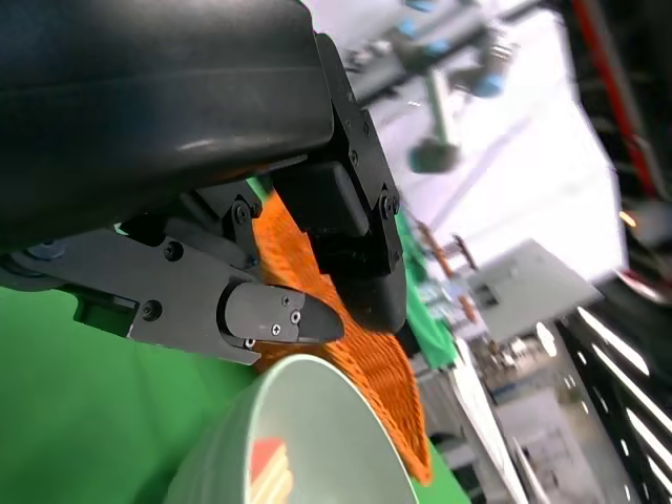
The actual distance between point (496, 160) and point (550, 396) is close to 14.1 feet.
The z-distance from the camera to point (374, 399) is 1.1 feet.
Point (450, 292) lies at a distance from point (374, 399) of about 2.5 feet.
The distance of point (496, 86) from point (462, 282) is about 3.0 feet.
Point (496, 160) is at a depth of 6.4 feet.
Out of point (462, 282) and point (584, 249), closest to the camera is point (462, 282).
Between point (496, 86) and point (550, 396), the lens is nearest to point (496, 86).
Point (450, 292) has a depth from the camera of 3.5 feet.
